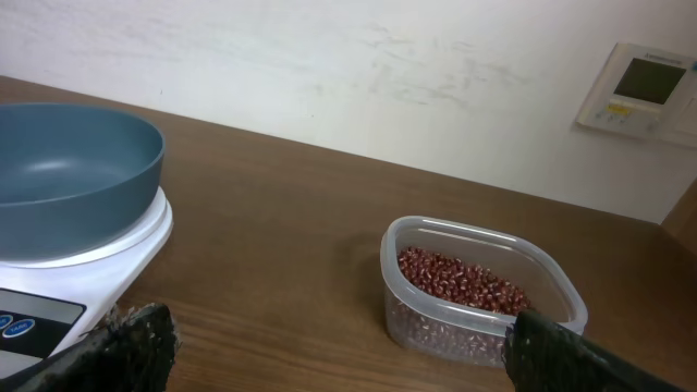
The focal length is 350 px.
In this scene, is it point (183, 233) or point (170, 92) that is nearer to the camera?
point (183, 233)

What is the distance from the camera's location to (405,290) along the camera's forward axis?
253 millimetres

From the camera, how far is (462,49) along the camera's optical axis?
53.2 centimetres

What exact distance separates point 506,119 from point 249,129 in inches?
17.12

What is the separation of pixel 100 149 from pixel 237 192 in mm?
155

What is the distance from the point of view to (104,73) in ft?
1.954

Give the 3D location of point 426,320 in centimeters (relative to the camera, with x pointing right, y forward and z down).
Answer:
(5.9, 25.9, 9.2)

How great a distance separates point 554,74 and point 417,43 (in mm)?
216

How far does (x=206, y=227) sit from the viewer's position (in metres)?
0.377

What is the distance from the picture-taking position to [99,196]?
0.233m

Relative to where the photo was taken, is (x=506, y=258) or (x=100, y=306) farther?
(x=506, y=258)

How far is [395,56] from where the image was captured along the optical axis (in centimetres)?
54.4

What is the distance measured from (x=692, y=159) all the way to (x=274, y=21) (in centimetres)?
71.5

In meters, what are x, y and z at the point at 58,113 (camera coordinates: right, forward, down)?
(-0.262, 0.320, -0.075)

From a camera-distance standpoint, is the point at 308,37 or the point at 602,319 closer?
the point at 602,319

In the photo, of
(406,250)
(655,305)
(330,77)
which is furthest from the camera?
(330,77)

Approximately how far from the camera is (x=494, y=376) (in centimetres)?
29.0

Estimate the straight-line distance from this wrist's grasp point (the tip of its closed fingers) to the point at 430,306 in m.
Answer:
0.166

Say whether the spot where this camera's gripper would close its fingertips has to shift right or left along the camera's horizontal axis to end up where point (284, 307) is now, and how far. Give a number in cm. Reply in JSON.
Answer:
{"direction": "left", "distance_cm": 5.3}

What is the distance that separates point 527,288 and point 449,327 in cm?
11.8

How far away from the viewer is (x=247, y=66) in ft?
1.874

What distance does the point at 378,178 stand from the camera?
1.860ft

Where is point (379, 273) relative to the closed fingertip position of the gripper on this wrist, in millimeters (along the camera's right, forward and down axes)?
(36, 275, 47)

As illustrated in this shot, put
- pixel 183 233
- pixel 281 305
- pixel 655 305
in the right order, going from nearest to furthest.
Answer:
pixel 281 305 < pixel 183 233 < pixel 655 305

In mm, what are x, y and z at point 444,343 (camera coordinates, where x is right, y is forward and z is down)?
(77, 274, 115)

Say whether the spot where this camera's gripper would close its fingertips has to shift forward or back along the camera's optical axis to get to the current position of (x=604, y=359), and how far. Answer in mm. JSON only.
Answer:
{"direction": "back", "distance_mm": 30}

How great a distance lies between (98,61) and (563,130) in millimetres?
782
